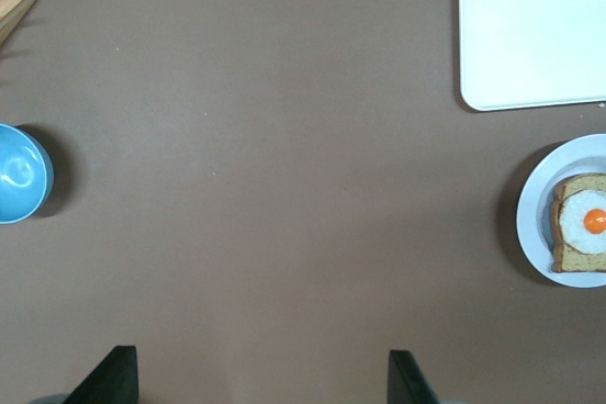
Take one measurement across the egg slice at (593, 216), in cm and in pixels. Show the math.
Physical span ≈ 8.8 cm
Opposite edges: (593, 190), (593, 253)
Apparent span = 253 − 190 = 63 px
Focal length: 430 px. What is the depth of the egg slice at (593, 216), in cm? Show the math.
Distance from the camera = focal length × physical span ÷ apparent span = 430 × 8.8 ÷ 63 = 60.1 cm
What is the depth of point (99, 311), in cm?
64.9
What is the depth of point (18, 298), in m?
0.645
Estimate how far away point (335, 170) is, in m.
0.617
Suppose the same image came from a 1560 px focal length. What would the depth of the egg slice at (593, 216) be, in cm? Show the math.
Distance from the camera = focal length × physical span ÷ apparent span = 1560 × 8.8 ÷ 63 = 217.9 cm
